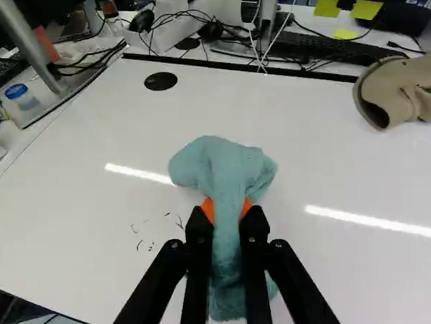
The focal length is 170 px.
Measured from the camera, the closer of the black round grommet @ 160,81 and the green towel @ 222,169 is the green towel.
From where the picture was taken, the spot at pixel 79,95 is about 46.6 cm away.
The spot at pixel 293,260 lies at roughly 10.4 cm from the camera.
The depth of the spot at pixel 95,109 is 43.3 cm.
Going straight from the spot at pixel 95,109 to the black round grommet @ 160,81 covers 17.8 cm.
